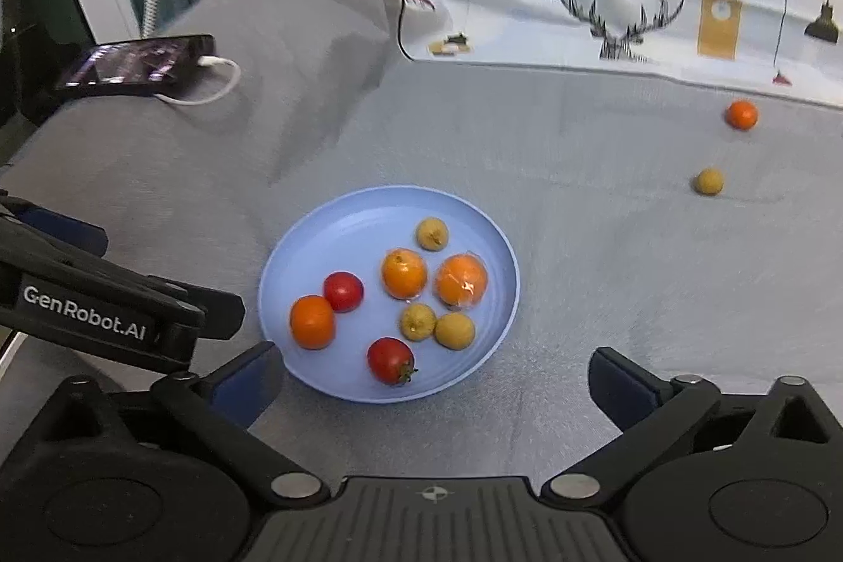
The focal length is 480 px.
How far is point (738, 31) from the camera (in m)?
0.537
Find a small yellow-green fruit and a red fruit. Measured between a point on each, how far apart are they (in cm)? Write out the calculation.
Small yellow-green fruit: pixel (456, 331), depth ≈ 32.5 cm
Red fruit: pixel (344, 291), depth ≈ 34.9 cm
Difference in the image plane ≈ 8.7 cm
Depth difference = 34.9 - 32.5 = 2.4 cm
Total distance = √(difference in the image plane² + depth difference²) = √(8.7² + 2.4²) = 9.0 cm
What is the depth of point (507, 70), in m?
0.585
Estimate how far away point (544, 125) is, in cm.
50.7
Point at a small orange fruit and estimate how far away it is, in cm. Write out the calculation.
Location: (403, 270)
Edge pixels: (404, 248), (404, 300)
Apparent span = 300 - 248 = 52 px
Actual span ≈ 3.8 cm
Distance = focal length × actual span / apparent span = 480 × 3.8 / 52 = 35.1 cm
